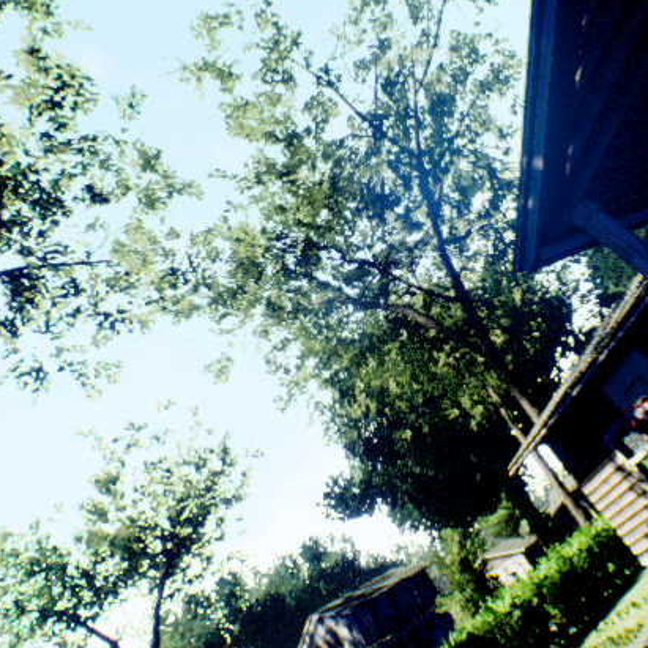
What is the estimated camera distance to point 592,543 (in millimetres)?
22115

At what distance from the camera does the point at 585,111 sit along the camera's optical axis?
4.37m

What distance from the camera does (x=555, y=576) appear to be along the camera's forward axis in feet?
65.3

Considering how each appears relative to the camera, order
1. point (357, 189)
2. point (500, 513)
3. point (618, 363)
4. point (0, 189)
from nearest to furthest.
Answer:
1. point (618, 363)
2. point (0, 189)
3. point (357, 189)
4. point (500, 513)

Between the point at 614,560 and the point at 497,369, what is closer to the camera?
the point at 497,369

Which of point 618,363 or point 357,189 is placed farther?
point 357,189

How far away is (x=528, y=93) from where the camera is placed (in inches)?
165

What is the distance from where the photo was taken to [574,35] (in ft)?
13.4

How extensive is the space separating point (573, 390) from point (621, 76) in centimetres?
846

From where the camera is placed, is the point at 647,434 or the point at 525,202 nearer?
the point at 525,202

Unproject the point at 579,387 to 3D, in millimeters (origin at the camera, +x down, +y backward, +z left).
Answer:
(1326, -10815, -5624)

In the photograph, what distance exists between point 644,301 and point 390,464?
144ft

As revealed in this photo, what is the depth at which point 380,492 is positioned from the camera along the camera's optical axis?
48.0 m

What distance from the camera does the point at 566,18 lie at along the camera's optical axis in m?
3.96

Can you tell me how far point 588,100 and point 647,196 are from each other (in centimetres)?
192

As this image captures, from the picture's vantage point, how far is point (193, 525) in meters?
51.2

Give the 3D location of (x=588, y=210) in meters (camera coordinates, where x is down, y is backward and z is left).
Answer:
(-1.16, -4.75, -2.68)

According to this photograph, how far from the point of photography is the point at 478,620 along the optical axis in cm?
1750

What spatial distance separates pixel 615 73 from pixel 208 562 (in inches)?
2087

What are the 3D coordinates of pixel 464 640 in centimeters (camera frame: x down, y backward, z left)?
(972, -1686, -450)

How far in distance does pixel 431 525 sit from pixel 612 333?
4494 centimetres

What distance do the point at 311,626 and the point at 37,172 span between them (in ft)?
169

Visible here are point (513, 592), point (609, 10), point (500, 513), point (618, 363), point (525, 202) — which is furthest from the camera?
point (500, 513)
